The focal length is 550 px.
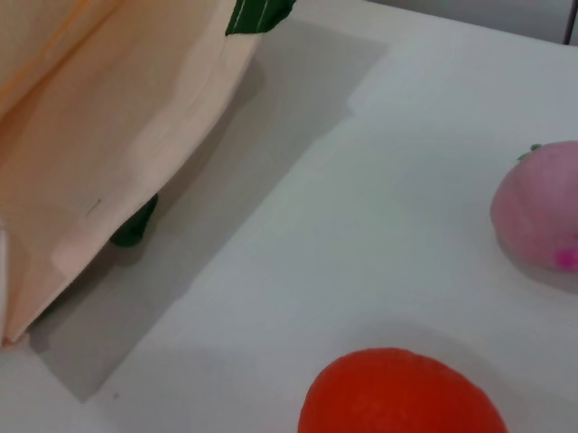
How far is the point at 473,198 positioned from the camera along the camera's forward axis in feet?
1.037

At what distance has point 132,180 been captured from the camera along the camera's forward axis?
1.038 feet

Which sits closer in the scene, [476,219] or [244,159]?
[476,219]

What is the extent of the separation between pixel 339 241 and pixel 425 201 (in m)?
0.056

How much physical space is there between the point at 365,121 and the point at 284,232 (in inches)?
3.89

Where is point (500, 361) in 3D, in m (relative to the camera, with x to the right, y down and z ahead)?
(0.097, 0.068, 0.262)

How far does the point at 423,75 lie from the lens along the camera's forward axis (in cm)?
38.2

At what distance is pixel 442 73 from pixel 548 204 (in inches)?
6.02

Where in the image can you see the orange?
(401,397)

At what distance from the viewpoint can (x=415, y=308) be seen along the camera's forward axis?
0.934ft

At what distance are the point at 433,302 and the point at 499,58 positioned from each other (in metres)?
0.192

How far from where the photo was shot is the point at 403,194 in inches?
12.89

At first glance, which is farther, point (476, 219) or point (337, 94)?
point (337, 94)

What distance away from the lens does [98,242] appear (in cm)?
29.2

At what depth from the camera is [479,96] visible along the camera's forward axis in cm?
36.0

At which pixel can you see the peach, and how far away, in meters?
(541,215), 0.261 meters

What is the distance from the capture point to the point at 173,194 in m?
0.364

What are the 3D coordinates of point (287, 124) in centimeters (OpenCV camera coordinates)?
(-0.5, -6.5, 38.0)

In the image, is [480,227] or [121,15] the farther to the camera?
[121,15]
